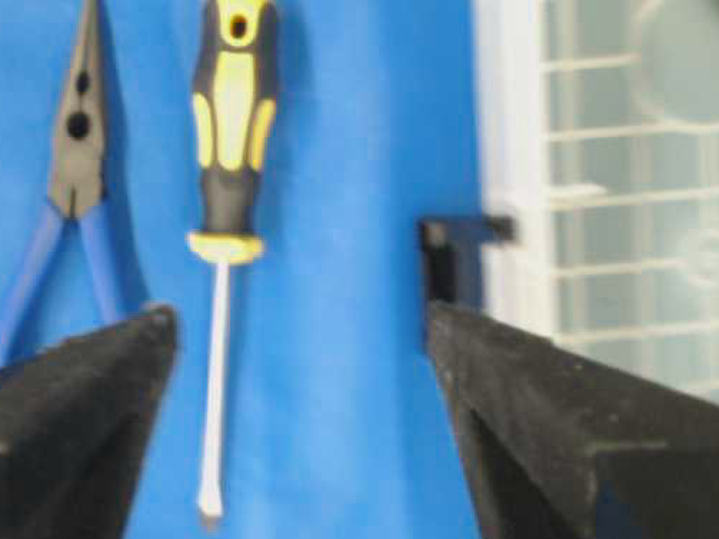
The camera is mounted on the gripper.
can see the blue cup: No.
screwdriver position in the image: column 233, row 90
d(the spot at column 688, row 399, the spot at column 452, row 175) (cm): 21
pixel of the pliers: column 76, row 175
viewer distance to the spot at column 429, row 265 (cm): 31
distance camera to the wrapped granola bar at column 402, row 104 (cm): Not in view.
